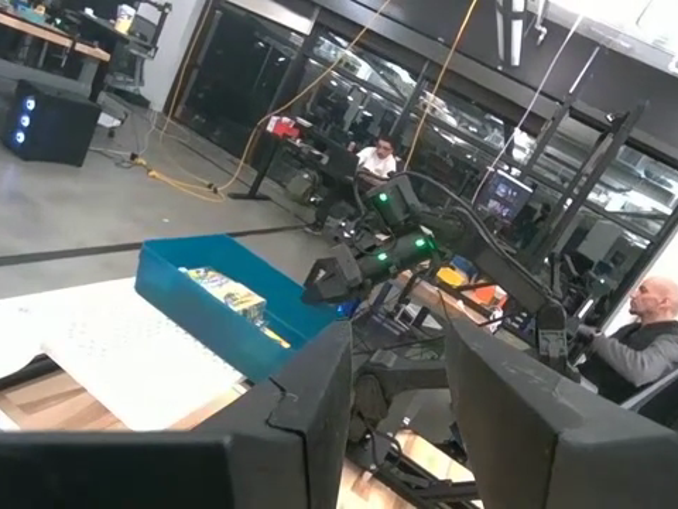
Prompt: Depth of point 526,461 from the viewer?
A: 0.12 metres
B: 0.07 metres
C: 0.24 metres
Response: B: 0.07 metres

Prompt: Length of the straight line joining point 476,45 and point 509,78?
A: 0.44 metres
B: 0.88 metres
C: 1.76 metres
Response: A: 0.44 metres

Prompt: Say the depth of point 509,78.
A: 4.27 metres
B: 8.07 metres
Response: A: 4.27 metres

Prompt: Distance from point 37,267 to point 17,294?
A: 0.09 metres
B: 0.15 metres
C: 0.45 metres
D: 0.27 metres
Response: D: 0.27 metres

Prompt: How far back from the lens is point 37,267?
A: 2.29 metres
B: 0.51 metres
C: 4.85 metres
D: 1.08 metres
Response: A: 2.29 metres

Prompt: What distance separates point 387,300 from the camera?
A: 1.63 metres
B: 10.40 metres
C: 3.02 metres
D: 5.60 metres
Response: C: 3.02 metres

